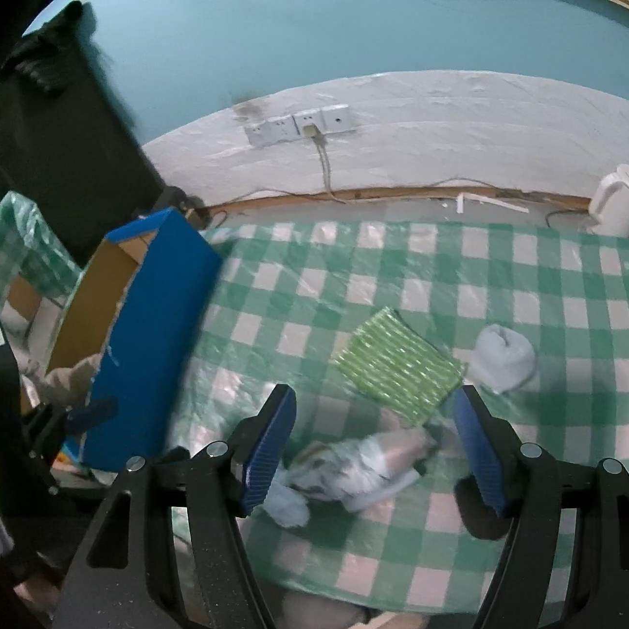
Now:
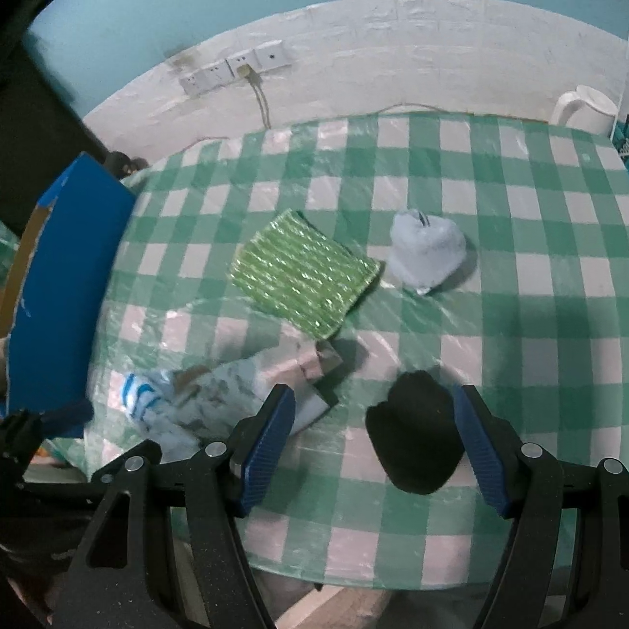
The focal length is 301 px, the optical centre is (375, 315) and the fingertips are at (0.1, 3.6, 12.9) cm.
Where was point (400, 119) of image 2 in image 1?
[481, 230]
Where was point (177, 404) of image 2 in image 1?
[295, 472]
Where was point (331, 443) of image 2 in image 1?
[418, 504]
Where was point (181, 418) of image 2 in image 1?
[297, 483]
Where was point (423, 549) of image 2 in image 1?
[482, 582]
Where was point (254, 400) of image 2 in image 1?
[373, 473]
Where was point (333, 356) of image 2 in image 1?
[432, 441]
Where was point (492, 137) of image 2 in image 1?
[554, 250]
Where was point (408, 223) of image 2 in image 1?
[495, 342]
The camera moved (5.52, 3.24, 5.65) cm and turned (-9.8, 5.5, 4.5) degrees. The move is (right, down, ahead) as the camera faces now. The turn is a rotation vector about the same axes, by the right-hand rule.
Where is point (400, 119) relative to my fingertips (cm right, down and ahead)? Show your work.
Same point in image 1: (481, 230)
Lens distortion: too large to triangulate
Estimated depth ≈ 24.6 cm
Right of the camera ≈ 2.4 cm
Down from the camera ≈ -18.9 cm
From the fingertips = (right, down, depth) - fingertips = (2.4, -18.9, 24.6) - (0.1, 3.6, 12.9) = (2.3, -22.5, 11.7) cm
Between the fingers? no
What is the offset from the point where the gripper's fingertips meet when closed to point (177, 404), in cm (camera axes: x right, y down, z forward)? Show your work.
Same point in image 1: (295, 472)
Lens distortion: too large to triangulate
Estimated depth ≈ 15.8 cm
Right of the camera ≈ -12.9 cm
Down from the camera ≈ 5.8 cm
From the fingertips = (right, down, depth) - fingertips = (-12.9, 5.8, 15.8) - (0.1, 3.6, 12.9) = (-13.0, 2.2, 2.9) cm
Between the fingers? no
